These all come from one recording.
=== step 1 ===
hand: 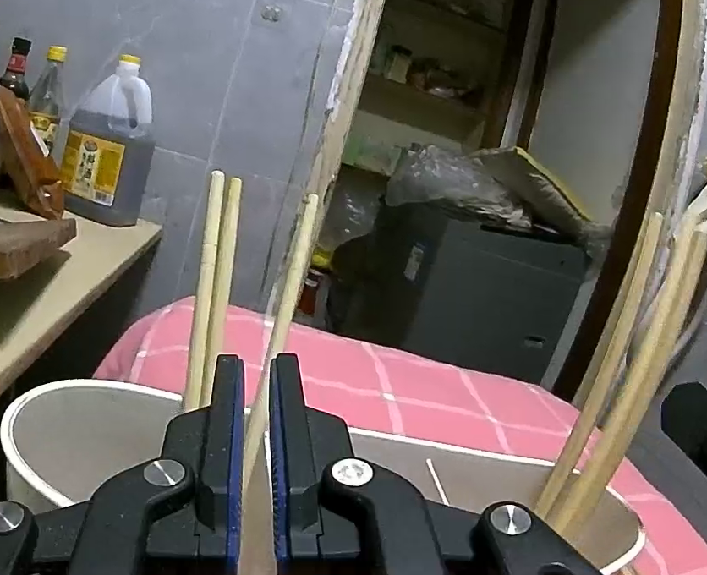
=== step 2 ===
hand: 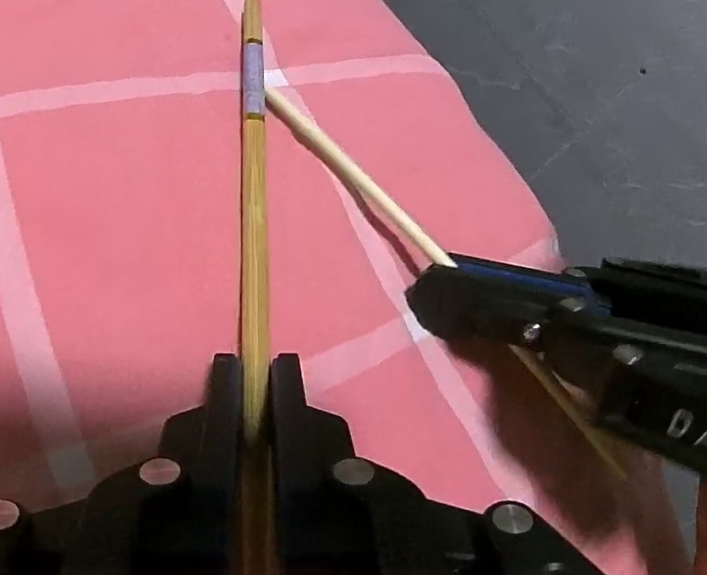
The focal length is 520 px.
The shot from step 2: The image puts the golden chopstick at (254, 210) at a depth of 0.5 ft.
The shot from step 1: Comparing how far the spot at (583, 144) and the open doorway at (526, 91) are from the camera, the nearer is the spot at (583, 144).
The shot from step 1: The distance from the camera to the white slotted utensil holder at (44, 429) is 0.4 ft.
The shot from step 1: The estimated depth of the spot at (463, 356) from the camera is 4.5 ft.
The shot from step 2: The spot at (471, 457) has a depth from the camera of 0.5 ft.
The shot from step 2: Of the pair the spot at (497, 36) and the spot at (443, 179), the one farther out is the spot at (497, 36).
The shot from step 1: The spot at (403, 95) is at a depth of 6.8 ft.
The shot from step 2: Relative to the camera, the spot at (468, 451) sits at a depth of 0.5 ft.
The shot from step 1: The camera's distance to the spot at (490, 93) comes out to 6.8 ft.
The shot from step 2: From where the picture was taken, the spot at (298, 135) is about 0.6 ft away.
